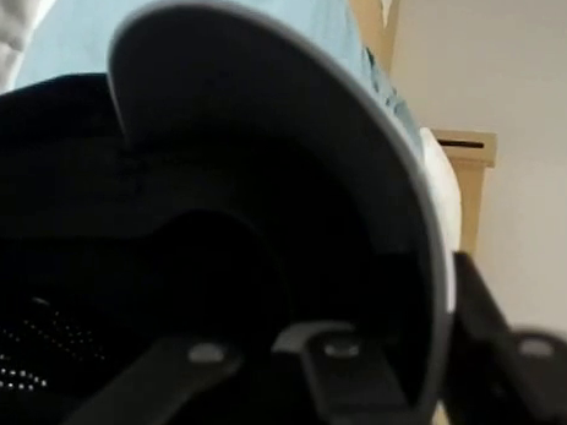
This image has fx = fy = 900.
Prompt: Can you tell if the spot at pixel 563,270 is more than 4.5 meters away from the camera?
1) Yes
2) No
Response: 2

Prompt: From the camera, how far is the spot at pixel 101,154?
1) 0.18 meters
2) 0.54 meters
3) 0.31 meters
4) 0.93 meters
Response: 1

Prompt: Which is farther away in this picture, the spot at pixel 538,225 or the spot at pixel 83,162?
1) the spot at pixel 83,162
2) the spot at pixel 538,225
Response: 2

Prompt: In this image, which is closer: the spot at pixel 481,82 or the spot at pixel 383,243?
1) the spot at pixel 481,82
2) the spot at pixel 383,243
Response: 2

